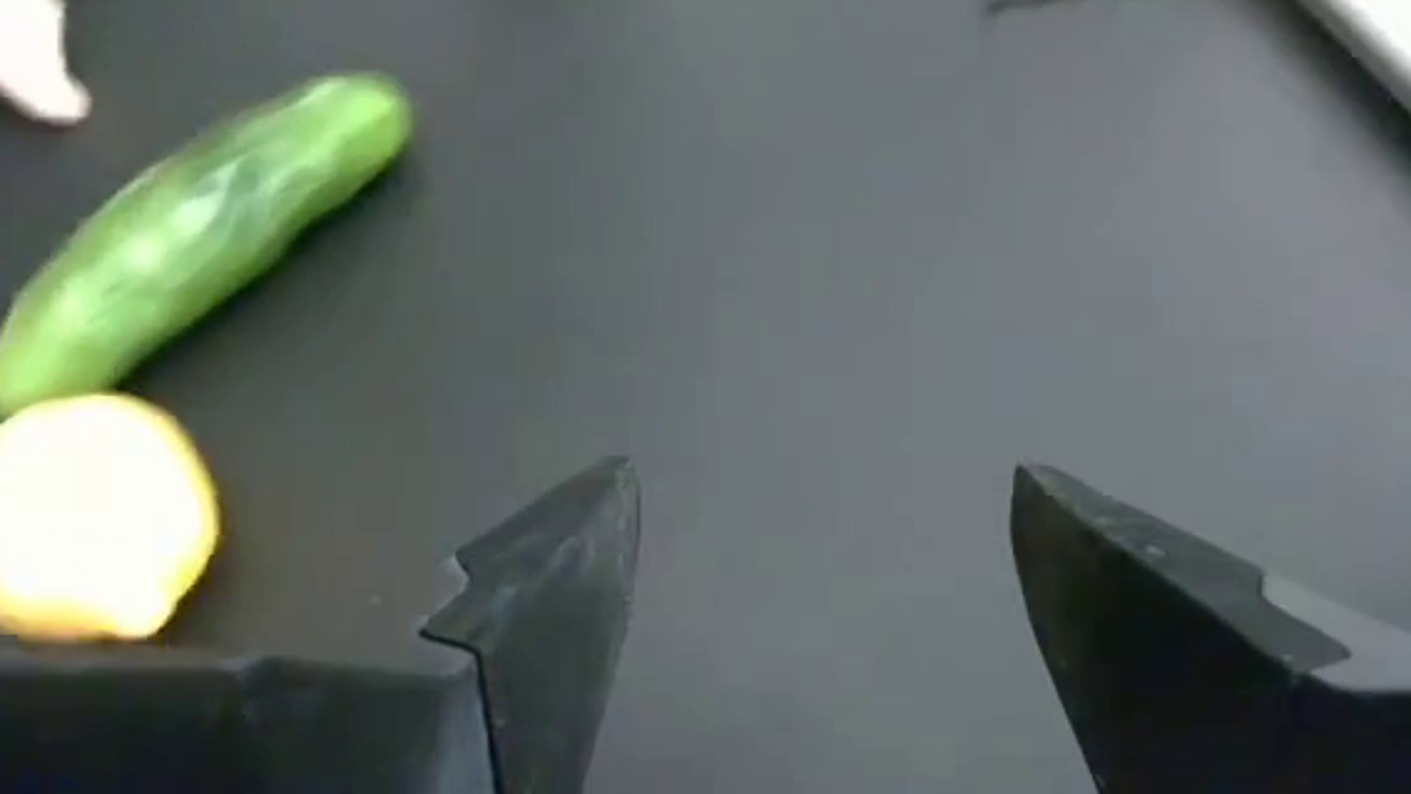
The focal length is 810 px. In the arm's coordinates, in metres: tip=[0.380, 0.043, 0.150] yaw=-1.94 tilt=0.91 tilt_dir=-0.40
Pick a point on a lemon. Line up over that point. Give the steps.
Lemon: pixel (88, 496)
Where the gripper would land: (772, 681)
Offset right in the image ≈ -0.178 m
Offset up in the image ≈ 0.032 m
Image right, in the arm's axes = (cos(yaw), sin(yaw)) = (cos(-1.94), sin(-1.94)) = (-0.361, -0.933)
Image up, in the arm's axes = (-sin(yaw), cos(yaw)) = (0.933, -0.361)
Move = offset right × image right + offset up × image up = -0.178 × (-0.361, -0.933) + 0.032 × (0.933, -0.361) = (0.094, 0.155) m
Goal = tip + move = (0.380, 0.043) + (0.094, 0.155) = (0.474, 0.198) m
Length of the move = √(0.094² + 0.155²) = 0.181 m
Lined up to begin with (within 0.02 m)? 0.181 ≥ 0.02, so no
